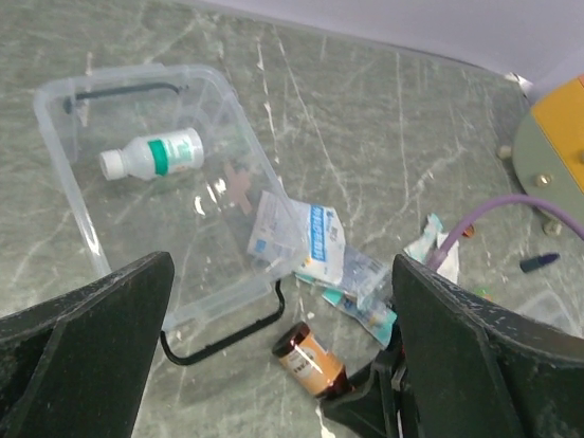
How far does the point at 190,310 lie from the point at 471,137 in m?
0.615

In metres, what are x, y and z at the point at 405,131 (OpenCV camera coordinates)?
(0.182, -0.140, 0.658)

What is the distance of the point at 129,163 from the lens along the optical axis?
0.414 m

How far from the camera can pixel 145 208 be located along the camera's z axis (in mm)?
439

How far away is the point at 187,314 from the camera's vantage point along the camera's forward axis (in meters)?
0.296

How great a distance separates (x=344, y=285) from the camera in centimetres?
46.9

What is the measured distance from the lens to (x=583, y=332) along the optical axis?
635mm

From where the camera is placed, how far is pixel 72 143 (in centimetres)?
38.8

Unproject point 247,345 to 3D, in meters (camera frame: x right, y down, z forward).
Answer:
(-0.046, 0.129, 0.424)

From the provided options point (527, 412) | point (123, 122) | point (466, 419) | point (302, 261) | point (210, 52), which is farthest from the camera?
point (210, 52)

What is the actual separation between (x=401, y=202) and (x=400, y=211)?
0.047 ft

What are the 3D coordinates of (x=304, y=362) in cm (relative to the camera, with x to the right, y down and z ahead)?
(1.2, 13.7, 39.9)

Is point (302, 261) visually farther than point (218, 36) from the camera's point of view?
No

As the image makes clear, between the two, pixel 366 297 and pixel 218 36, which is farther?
pixel 218 36

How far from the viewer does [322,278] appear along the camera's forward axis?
1.514ft

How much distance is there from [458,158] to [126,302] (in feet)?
2.195

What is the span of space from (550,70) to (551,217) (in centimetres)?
39.5

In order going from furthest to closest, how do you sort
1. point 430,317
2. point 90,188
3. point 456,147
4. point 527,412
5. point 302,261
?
1. point 456,147
2. point 90,188
3. point 302,261
4. point 430,317
5. point 527,412

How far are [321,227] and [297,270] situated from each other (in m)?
0.064

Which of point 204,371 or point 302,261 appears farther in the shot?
point 204,371

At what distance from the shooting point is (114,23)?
52.0 centimetres

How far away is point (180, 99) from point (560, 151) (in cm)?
56.7

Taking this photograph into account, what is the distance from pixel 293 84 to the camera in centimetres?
60.2
